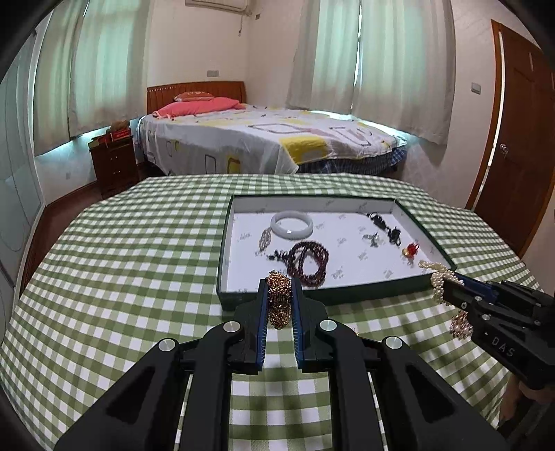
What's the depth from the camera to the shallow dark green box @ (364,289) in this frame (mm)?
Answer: About 217 mm.
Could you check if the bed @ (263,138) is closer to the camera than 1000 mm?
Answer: Yes.
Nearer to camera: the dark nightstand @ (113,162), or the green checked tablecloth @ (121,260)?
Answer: The green checked tablecloth.
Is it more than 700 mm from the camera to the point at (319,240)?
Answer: No.
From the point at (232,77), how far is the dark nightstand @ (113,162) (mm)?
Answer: About 1905 mm.
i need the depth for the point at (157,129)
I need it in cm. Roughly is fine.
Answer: About 131 cm.
